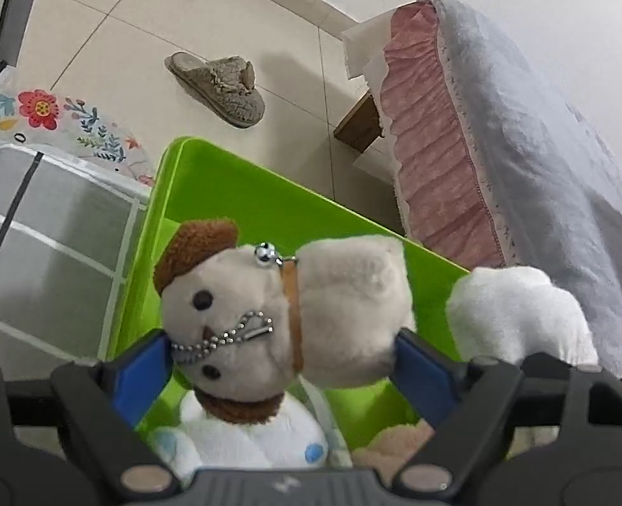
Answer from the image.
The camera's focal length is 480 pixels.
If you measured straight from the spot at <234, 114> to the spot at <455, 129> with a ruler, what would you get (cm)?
approx. 42.4 cm
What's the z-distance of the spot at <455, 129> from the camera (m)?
approx. 0.718 m
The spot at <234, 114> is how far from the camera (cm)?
approx. 89.0 cm
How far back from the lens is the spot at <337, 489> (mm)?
approx. 60 mm
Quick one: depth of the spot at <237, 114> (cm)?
approx. 89.4 cm
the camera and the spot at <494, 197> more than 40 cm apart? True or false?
true
